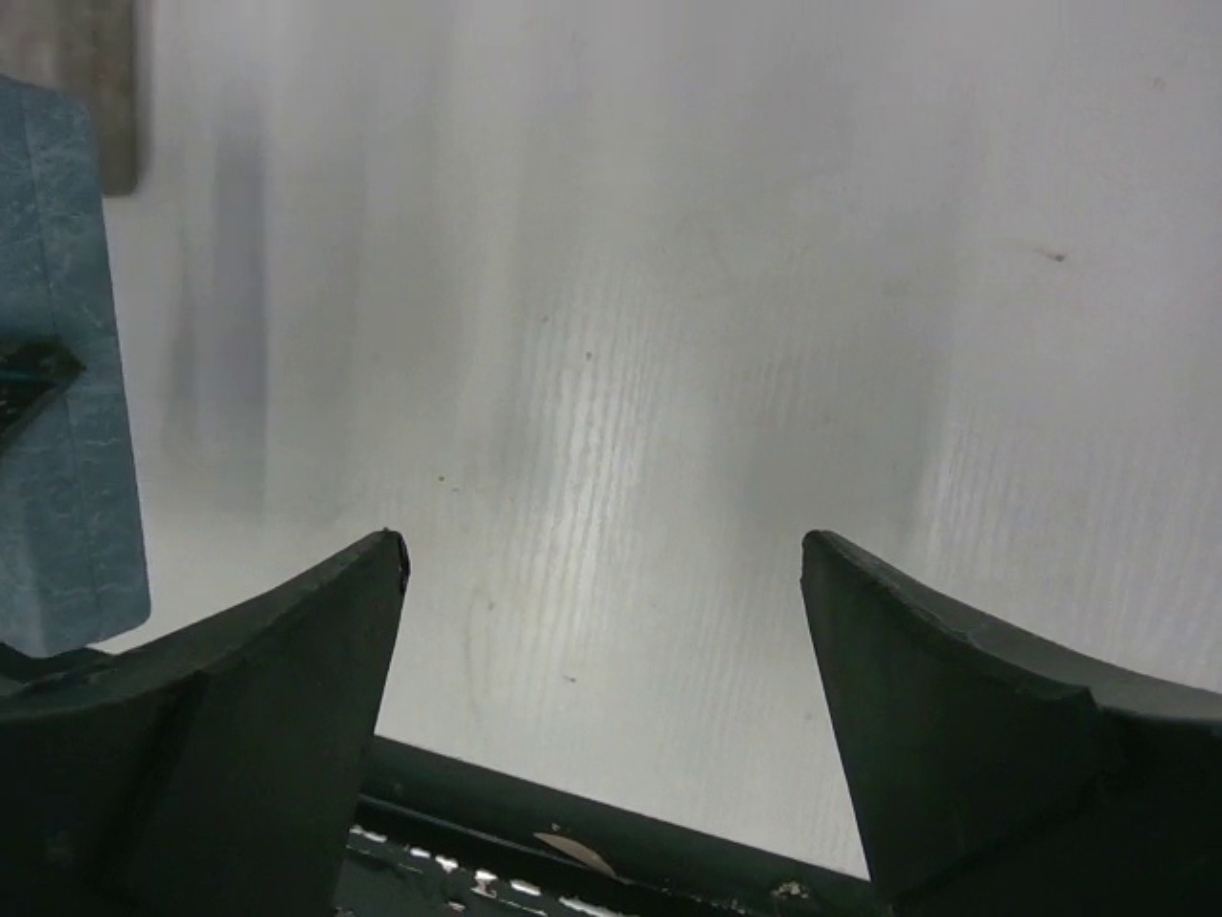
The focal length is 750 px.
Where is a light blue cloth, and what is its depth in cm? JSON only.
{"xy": [73, 577], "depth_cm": 21.8}
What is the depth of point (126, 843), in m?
0.065
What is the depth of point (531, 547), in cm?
27.0
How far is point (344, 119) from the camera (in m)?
0.275
